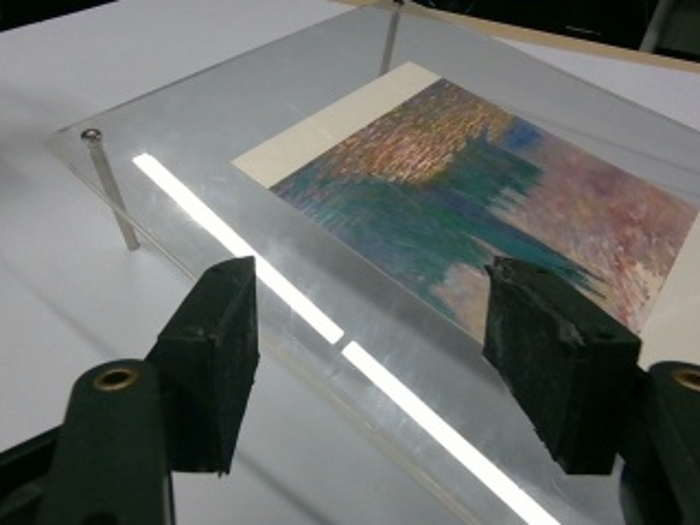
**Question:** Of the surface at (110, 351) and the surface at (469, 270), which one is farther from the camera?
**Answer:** The surface at (110, 351)

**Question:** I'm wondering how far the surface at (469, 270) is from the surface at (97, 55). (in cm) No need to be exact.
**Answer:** Approx. 43 centimeters

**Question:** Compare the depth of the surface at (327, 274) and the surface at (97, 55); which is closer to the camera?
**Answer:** The surface at (327, 274)

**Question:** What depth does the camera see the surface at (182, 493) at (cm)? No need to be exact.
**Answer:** Approx. 16 centimeters

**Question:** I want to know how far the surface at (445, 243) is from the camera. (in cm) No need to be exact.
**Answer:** Approx. 18 centimeters

